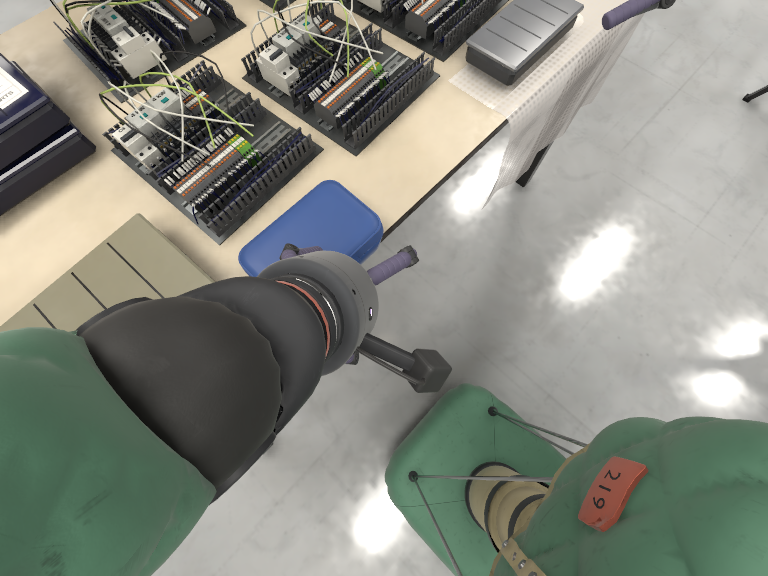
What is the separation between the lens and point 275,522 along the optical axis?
43.41 inches

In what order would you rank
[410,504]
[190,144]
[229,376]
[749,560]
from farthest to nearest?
[410,504]
[190,144]
[749,560]
[229,376]

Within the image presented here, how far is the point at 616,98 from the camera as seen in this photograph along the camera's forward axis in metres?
1.654

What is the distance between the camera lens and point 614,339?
127.0 centimetres

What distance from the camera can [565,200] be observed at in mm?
1472

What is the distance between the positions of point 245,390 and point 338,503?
3.955 feet

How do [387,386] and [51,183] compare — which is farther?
[387,386]

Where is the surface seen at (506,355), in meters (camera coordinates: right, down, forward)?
(0.449, 0.247, 1.260)

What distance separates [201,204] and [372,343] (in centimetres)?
51.5

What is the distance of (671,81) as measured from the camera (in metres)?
1.681

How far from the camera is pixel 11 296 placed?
58.7cm

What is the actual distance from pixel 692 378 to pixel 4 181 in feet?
6.334

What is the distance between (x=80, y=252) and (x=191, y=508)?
72.2 cm

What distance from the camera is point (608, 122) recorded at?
1.606 m

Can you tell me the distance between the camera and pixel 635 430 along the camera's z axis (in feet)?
1.128

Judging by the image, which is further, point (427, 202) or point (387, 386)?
point (427, 202)

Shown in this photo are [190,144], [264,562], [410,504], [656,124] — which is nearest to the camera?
[190,144]

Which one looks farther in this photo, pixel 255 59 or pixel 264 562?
pixel 264 562

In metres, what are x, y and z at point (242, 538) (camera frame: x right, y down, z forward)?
(-0.449, 0.794, 1.090)

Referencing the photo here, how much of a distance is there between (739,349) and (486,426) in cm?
103.7

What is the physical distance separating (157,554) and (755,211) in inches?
83.80

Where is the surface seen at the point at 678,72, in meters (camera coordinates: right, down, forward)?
(1.455, -1.065, 1.699)

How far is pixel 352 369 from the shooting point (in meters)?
1.257
